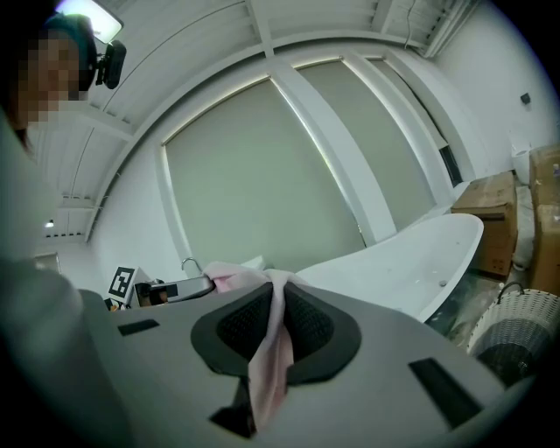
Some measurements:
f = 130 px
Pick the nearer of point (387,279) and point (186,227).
point (387,279)
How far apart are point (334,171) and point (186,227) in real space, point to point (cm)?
149.4
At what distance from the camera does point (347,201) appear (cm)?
103.1
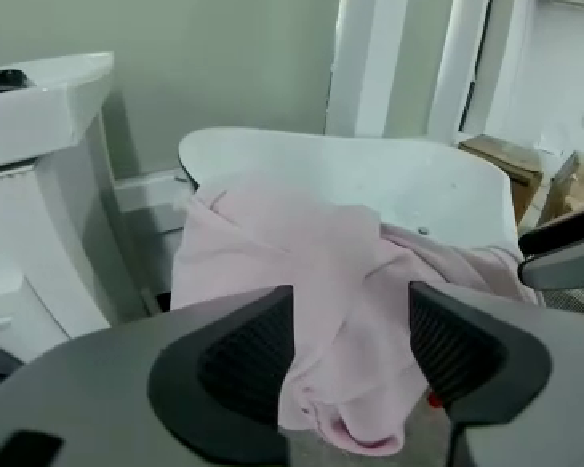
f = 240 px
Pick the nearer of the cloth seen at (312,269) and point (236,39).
cloth seen at (312,269)
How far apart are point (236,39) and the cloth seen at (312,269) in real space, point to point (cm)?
81.4
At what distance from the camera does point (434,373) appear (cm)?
8.0
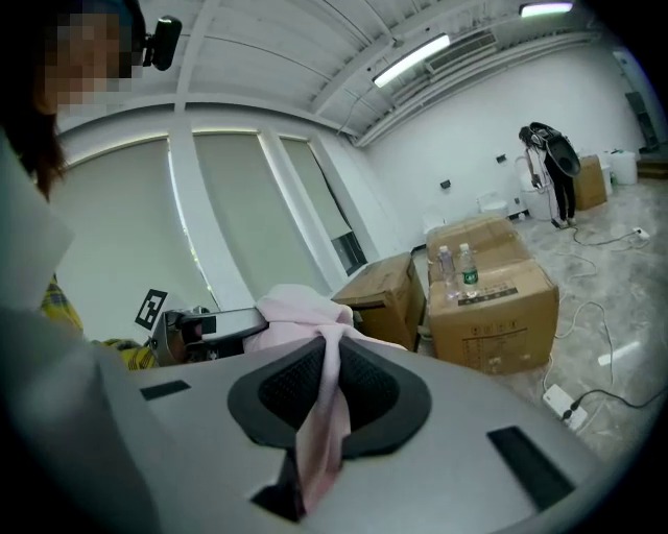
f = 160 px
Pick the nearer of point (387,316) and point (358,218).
point (387,316)
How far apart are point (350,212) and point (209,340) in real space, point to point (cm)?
220.9
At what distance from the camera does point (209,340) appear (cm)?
12.9
